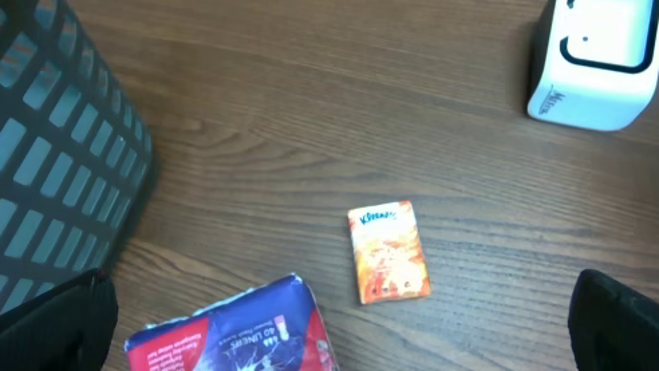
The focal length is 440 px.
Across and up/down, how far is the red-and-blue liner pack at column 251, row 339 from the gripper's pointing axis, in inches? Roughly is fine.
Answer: 2 inches to the left, 7 inches down.
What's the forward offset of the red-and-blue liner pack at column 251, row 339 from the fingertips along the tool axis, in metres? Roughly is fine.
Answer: 0.13 metres.
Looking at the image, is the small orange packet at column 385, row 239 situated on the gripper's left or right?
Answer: Right.
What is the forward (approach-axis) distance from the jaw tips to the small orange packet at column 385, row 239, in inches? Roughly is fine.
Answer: 8 inches.
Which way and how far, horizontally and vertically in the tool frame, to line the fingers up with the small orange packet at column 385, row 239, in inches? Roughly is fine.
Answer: 2 inches to the right, 6 inches down.
